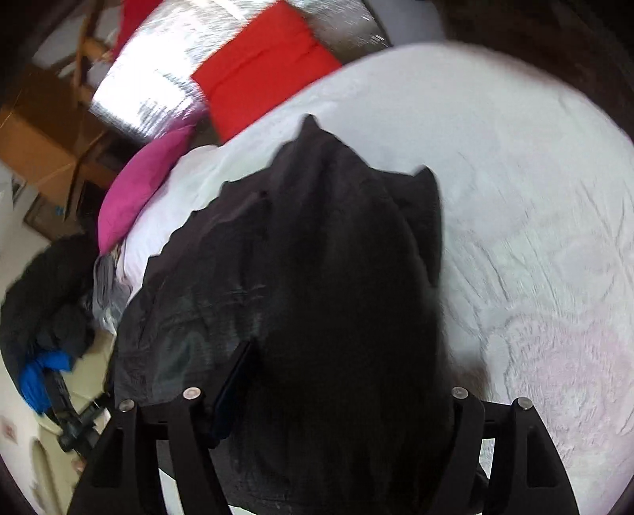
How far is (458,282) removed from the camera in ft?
0.395

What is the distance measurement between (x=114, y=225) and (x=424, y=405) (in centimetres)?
79.2

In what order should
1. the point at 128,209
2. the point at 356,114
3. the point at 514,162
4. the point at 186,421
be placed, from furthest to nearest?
the point at 128,209 → the point at 356,114 → the point at 514,162 → the point at 186,421

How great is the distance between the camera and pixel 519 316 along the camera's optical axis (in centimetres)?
9.4

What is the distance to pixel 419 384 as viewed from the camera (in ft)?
0.241

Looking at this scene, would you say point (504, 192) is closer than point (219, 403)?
No

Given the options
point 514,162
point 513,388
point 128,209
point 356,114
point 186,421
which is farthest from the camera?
point 128,209

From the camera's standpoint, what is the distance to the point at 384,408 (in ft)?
0.238

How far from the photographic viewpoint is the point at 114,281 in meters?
0.603

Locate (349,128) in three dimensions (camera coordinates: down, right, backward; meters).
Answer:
(-0.159, 0.034, -0.232)

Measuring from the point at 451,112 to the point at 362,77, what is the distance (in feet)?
0.698

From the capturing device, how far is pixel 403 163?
6.85 inches

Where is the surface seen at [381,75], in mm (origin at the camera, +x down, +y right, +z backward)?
(-288, 91, -259)

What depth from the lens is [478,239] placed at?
0.120m

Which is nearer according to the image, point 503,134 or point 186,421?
point 186,421

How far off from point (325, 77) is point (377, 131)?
12.76 inches

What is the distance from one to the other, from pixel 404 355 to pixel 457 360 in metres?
0.050

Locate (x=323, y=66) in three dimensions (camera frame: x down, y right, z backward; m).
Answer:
(-0.493, 0.012, -0.424)

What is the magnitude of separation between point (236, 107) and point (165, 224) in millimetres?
354

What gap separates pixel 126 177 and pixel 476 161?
778 millimetres

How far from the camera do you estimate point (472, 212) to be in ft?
0.419

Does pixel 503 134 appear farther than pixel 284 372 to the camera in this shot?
Yes

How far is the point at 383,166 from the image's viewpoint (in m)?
0.186
